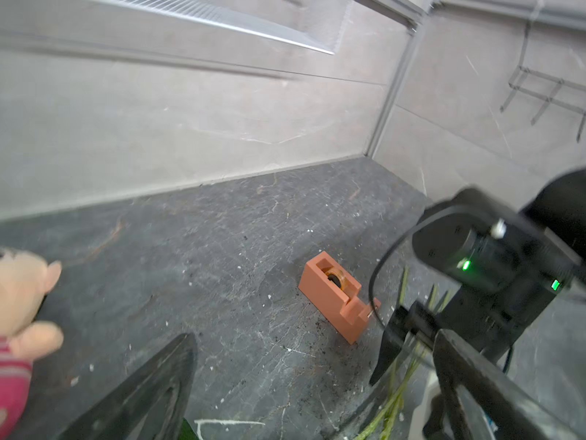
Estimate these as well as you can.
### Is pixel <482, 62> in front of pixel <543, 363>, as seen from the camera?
No

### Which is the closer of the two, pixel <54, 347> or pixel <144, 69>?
Pixel <54, 347>

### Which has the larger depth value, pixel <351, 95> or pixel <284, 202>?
Pixel <351, 95>

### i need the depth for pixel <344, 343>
348 millimeters

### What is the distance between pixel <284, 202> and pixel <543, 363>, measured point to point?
539 millimeters

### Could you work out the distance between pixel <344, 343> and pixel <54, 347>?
312 millimeters

